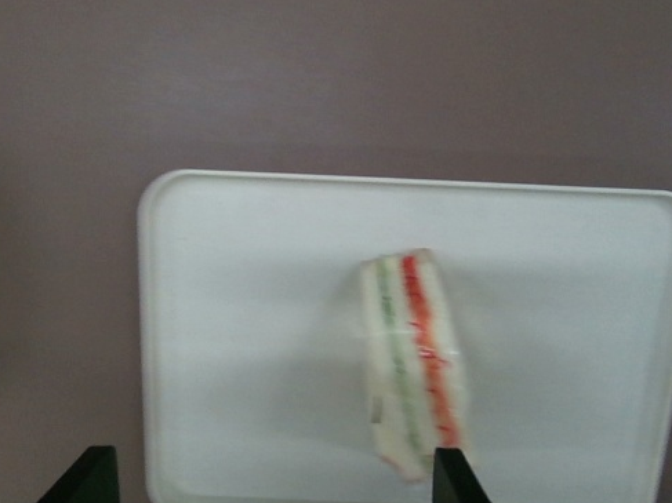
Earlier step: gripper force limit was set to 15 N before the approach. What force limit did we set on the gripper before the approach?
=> The gripper force limit was set to 15 N.
63 cm: is the tray seen at (247, 331) farther than that from the camera? (yes/no)
=> no
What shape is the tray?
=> It looks rectangular with rounded corners.
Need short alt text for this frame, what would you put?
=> Wrapped sandwich on a white tray
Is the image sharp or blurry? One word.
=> Blurry
How far is the point at (300, 284) to the point at (560, 251) (centimetres)?
=> 18.2
Would you say the point at (613, 83) lies more than 71 cm from where the camera is? (yes/no)
=> no
How far from the tray seen at (247, 331) is the sandwich seen at (413, 358) (centimetres)?
=> 12.4
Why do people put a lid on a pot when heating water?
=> A lid traps heat and steam, so the water boils faster.
